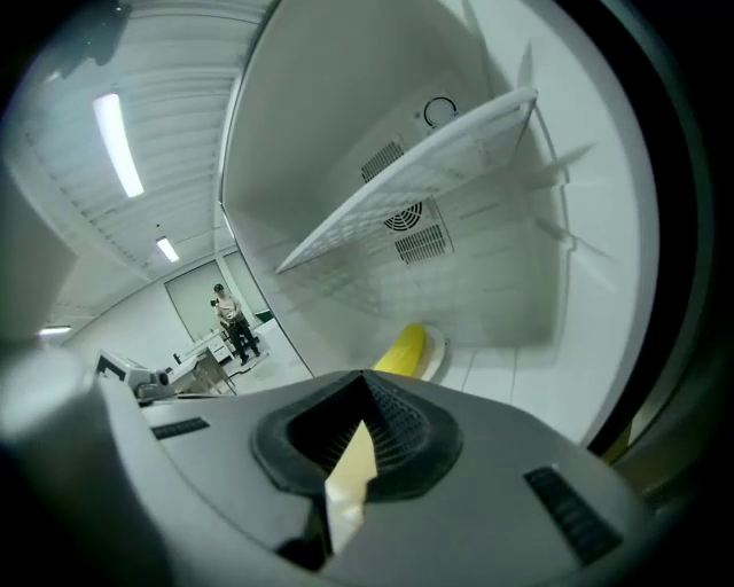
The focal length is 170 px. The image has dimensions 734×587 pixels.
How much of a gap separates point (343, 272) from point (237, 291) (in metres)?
4.798

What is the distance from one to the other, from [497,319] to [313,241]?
0.957 feet

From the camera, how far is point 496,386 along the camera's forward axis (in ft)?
0.552

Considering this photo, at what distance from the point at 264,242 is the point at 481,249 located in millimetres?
353

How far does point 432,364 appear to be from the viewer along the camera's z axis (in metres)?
0.262

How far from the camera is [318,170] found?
0.945ft

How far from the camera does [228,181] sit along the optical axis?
191mm

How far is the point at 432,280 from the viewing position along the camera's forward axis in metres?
0.295

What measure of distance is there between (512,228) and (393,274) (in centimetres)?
21.9

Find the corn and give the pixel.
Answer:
[401,346]

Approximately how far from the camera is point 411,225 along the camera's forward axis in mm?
269

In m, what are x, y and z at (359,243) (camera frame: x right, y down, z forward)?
(-0.017, -0.102, 0.362)

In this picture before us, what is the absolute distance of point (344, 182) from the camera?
30.7 cm

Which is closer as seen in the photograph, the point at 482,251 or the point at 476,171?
the point at 476,171

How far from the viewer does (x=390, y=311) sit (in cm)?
39.8

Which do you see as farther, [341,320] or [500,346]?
[341,320]

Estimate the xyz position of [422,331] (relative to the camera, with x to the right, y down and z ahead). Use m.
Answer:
(0.105, 0.078, 0.316)

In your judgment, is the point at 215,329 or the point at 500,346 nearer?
the point at 500,346
